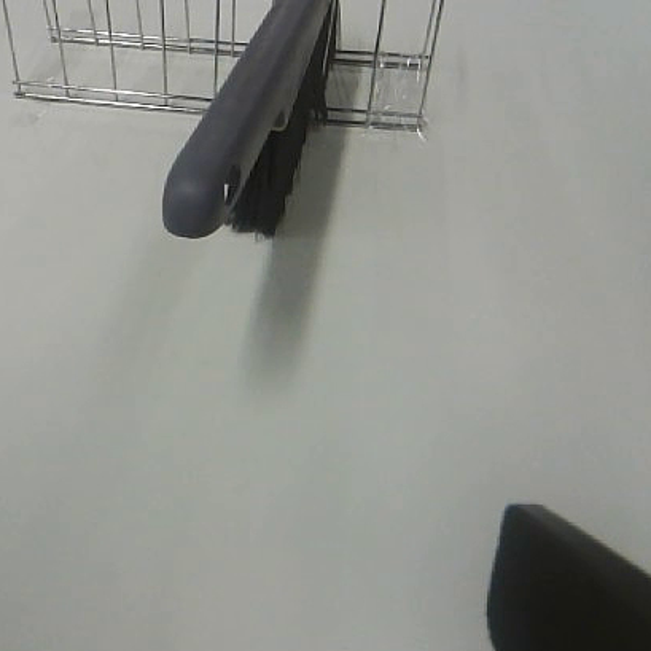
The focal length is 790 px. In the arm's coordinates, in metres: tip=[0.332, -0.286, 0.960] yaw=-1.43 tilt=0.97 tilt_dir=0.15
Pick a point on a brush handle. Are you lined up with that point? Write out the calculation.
Brush handle: at (215, 159)
Spot straight below the gripper: below the picture
Error right in the picture ≈ -0.002 m
Error up in the picture ≈ 0.213 m
Picture right, in the arm's axes = (cos(yaw), sin(yaw)) = (cos(-1.43), sin(-1.43)) = (0.140, -0.990)
Picture up, in the arm's axes = (-sin(yaw), cos(yaw)) = (0.990, 0.140)
Move = error right · picture right + error up · picture up = -0.002 · (0.140, -0.990) + 0.213 · (0.990, 0.140) = (0.211, 0.032) m
Goal = tip + move = (0.332, -0.286) + (0.211, 0.032) = (0.543, -0.254) m
Distance to move = √(0.211² + 0.032²) = 0.213 m
Lined up (within 0.02 m)? 0.213 ≥ 0.02, so no
